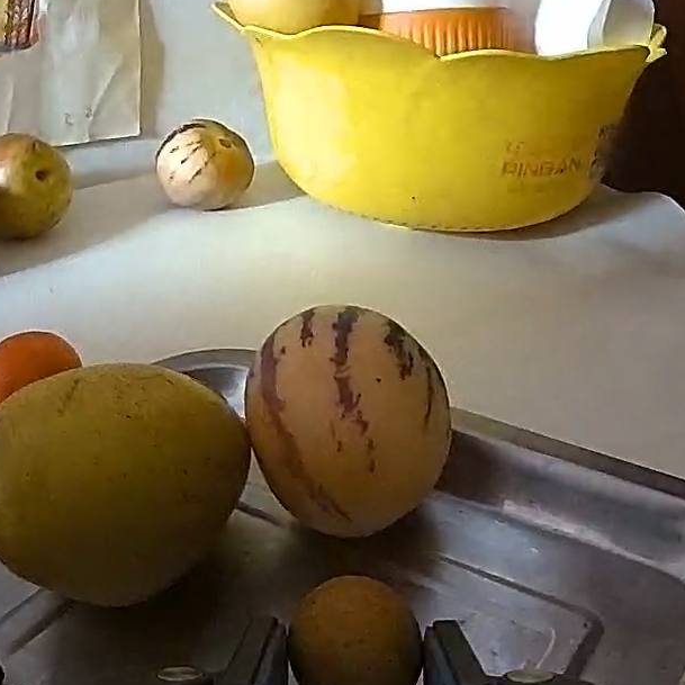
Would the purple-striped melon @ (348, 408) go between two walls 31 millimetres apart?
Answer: no
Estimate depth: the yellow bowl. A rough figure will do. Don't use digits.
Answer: three hundred thirty-six millimetres
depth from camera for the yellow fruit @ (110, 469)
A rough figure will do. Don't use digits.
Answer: one hundred sixty-nine millimetres
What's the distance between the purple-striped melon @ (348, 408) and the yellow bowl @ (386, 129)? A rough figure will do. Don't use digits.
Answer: one hundred ninety-three millimetres
